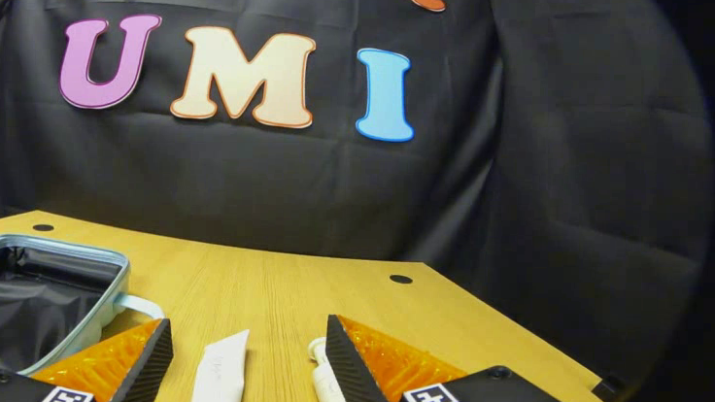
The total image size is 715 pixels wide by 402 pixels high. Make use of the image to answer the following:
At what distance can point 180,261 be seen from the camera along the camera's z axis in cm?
53.6

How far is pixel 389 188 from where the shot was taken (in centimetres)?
89.9

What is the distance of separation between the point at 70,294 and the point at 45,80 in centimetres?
76.2

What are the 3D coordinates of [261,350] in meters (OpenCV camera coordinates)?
(-0.101, 0.208, 0.326)

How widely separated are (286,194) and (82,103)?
2.128 ft

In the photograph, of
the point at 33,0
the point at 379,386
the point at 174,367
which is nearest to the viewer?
the point at 379,386

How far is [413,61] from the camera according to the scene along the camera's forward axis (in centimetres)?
91.3

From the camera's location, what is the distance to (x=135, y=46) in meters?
0.591

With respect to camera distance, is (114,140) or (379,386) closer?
(379,386)

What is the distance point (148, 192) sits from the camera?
66.7 cm

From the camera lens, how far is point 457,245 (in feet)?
3.314

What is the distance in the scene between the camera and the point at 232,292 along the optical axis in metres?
0.464

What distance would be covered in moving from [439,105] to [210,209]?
2.562 feet

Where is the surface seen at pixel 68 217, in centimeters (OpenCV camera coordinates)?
(-77.9, 6.3, 57.7)

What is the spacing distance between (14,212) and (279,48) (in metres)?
0.995

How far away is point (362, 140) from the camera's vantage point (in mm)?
863

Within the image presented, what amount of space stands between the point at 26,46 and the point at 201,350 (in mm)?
1071

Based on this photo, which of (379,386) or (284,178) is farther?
(284,178)

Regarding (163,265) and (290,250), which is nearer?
(163,265)

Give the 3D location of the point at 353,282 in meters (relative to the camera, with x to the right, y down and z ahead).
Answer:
(-0.001, 0.194, 0.647)

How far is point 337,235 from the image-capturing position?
0.863 metres

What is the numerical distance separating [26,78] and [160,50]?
44.9 cm

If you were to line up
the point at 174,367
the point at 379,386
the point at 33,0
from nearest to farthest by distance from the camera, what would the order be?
the point at 379,386 → the point at 174,367 → the point at 33,0
